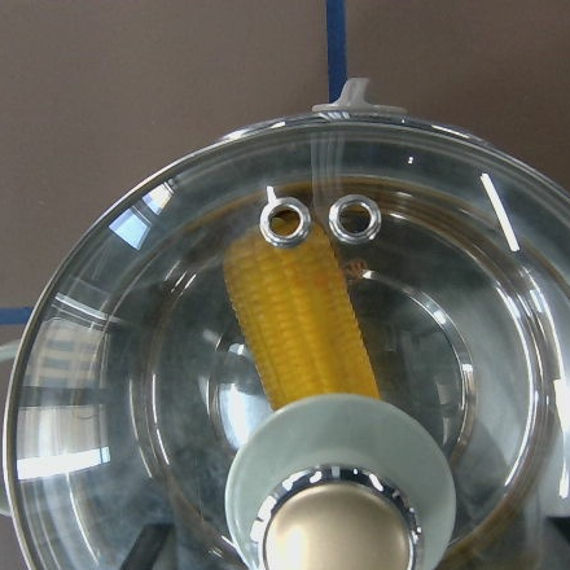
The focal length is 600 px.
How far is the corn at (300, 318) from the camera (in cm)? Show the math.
Physical size ~ 4.7 cm
Edge pixels: (245, 335), (350, 303)
Size in the image = sqrt((350 - 245)**2 + (335 - 303)**2) = 110 px
Distance from the camera = focal length * physical size / size in the image = 600 * 4.7 / 110 = 25.6 cm
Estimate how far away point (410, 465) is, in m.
0.174
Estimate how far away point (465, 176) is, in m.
0.201
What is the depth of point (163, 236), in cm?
21.3
